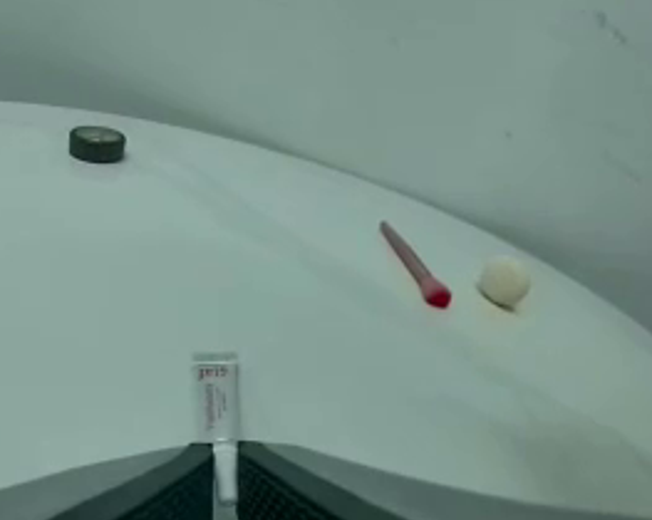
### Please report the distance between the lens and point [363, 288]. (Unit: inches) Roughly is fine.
Around 10 inches.

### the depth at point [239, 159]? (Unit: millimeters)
Approximately 392 millimeters.

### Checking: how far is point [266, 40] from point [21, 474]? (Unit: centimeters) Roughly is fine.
Straight line: 47 centimeters.

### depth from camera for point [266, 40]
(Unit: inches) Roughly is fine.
I'd say 16 inches.

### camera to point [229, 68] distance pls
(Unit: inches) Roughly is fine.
Looks like 17 inches.

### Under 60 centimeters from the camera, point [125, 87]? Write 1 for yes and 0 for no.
1

